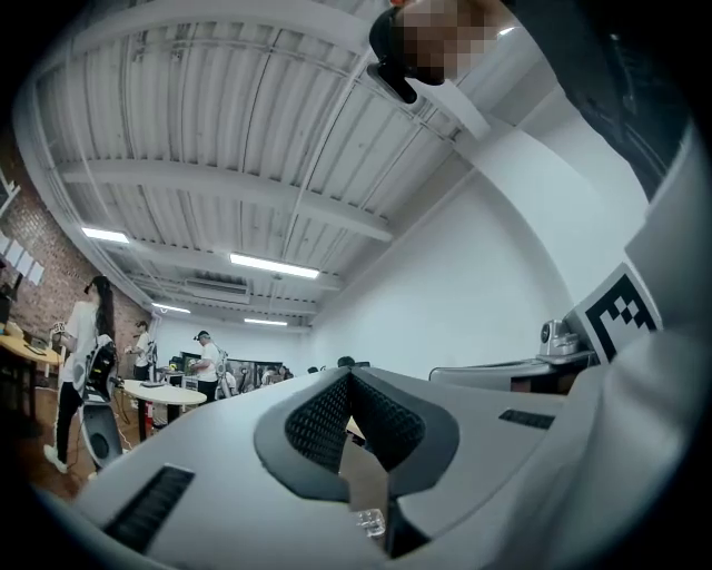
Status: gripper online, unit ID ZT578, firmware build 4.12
Is pixel (359, 241) farther from the camera than pixel (327, 206), or is it the other way around?
=> Pixel (359, 241), I'd say.
From the camera, how far is the white wall near (466, 278)?
=> Around 4.9 feet.
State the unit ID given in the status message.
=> The unit ID is ZT578.
Tell me the distance from the viewpoint to pixel (475, 173).
=> The depth is 4.6 feet.
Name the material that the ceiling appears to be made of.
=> Corrugated metal
Find the distance between pixel (323, 246) and the camera.
=> I'd say 9.5 feet.
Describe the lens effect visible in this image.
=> Strong fisheye distortion, dark corners
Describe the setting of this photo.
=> It is a large indoor workspace with people standing near tables.
